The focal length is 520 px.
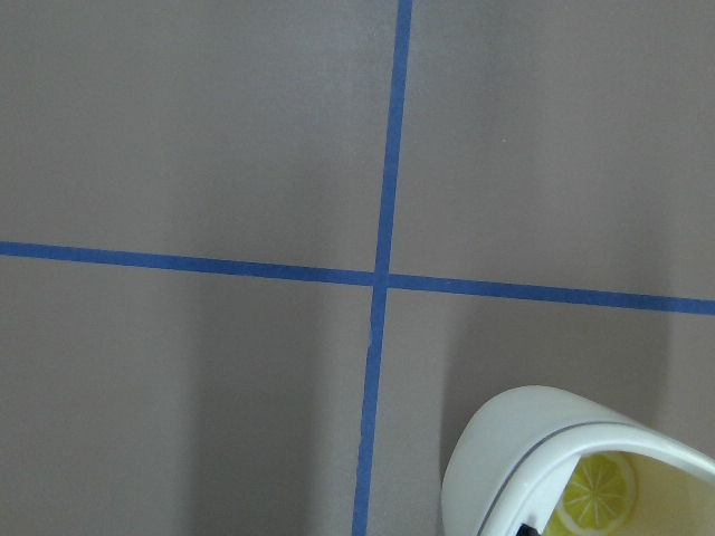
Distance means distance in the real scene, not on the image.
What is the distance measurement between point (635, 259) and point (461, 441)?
0.172 m

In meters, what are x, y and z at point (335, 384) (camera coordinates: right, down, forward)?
(-0.016, 0.083, 0.361)

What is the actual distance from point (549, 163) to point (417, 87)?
0.106 m

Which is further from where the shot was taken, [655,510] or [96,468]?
[96,468]

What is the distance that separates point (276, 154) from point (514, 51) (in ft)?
0.598

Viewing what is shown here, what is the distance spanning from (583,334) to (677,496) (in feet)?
0.356

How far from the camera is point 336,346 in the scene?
0.361m

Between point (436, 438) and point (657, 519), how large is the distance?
0.145 m

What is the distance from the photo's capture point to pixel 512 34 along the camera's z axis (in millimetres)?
363

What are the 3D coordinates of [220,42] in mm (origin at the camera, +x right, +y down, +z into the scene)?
(-99, -161, 371)

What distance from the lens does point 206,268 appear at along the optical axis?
0.367 meters

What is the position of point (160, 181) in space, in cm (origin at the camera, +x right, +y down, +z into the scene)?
(-14.2, -6.1, 37.0)

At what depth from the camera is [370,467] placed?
0.358 metres

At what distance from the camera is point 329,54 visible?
0.368 m

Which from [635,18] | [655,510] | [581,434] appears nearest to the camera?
[581,434]

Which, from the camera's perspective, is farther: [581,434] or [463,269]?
[463,269]

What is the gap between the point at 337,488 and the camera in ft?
1.176

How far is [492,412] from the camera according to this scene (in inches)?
12.52

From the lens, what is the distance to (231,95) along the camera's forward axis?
370 mm

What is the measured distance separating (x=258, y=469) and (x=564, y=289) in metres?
0.247

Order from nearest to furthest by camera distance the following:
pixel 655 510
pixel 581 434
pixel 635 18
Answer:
pixel 581 434, pixel 655 510, pixel 635 18

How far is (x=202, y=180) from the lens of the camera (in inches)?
14.52

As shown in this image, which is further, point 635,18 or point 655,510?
point 635,18
